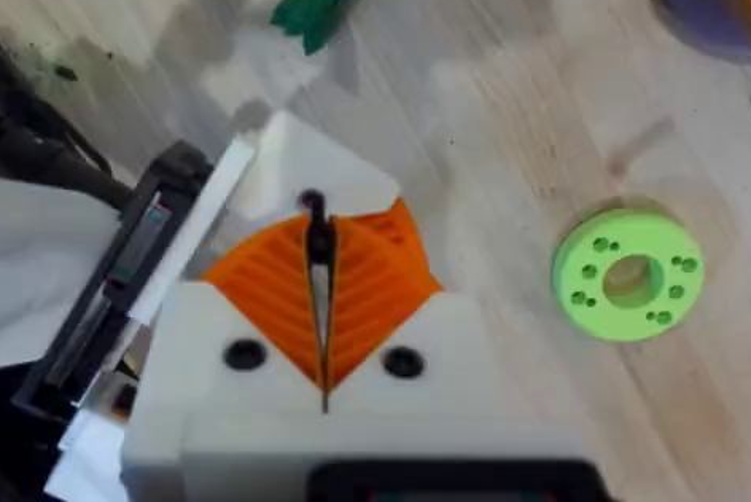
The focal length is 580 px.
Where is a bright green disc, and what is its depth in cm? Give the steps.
Position in the image: (622, 309)
Opposite edges: (568, 314), (688, 234)
Size in pixels = sqrt((688 - 568)^2 + (314 - 234)^2) = 144 px
Actual size ≈ 8.7 cm
Distance from the camera = focal length * actual size / size in pixels = 580 * 8.7 / 144 = 35.0 cm
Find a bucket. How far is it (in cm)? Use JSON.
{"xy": [707, 2], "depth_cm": 27.5}
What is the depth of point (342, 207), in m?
0.204
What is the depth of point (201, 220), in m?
0.188
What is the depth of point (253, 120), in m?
0.371
